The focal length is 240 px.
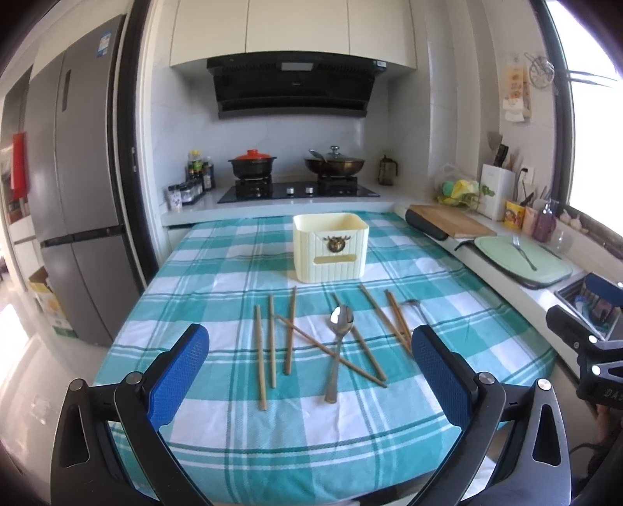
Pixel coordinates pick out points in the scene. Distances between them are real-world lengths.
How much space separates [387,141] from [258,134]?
825 mm

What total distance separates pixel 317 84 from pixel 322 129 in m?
0.31

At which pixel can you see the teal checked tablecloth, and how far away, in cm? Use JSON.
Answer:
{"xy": [218, 272], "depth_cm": 57.8}

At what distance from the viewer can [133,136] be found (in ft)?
2.11

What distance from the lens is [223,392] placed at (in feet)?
0.93

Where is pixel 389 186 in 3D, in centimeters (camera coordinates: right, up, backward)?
(48.9, 43.9, -137.9)

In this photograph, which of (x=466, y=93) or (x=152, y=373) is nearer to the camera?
(x=152, y=373)

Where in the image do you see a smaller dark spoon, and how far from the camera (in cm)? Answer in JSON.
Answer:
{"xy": [413, 304], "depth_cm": 45.8}

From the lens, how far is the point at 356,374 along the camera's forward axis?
12.59 inches

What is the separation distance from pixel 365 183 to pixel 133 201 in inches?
50.26

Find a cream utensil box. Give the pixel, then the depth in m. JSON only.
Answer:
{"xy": [331, 247], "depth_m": 0.507}

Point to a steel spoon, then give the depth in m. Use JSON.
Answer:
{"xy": [337, 343], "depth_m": 0.372}

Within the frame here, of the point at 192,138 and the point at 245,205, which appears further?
the point at 192,138

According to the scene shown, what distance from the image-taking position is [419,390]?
0.28 meters

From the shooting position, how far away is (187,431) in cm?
21.7

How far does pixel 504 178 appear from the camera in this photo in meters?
0.76

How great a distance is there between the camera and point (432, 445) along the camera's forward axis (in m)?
0.20

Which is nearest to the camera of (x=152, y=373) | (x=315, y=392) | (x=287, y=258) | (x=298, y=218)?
(x=152, y=373)

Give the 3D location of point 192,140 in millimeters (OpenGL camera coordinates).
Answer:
(-718, 718, -1220)

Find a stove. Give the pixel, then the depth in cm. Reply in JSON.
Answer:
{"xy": [295, 191], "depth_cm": 114.3}

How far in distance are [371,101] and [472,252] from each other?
1.24m

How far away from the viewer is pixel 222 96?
1.03 metres

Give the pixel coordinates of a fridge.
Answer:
[78, 194]
